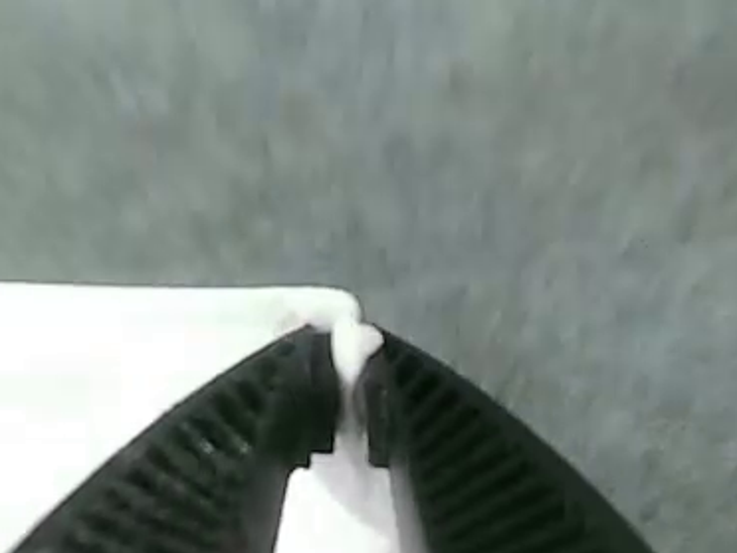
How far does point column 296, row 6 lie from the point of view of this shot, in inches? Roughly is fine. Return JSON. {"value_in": 8}
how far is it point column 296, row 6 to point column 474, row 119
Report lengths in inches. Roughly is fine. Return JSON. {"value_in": 2}
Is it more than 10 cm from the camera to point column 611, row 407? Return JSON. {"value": true}
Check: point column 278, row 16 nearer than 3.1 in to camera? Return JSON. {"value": false}
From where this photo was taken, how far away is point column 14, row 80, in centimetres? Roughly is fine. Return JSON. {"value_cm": 19}
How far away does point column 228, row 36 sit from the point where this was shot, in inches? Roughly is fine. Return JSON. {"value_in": 8}
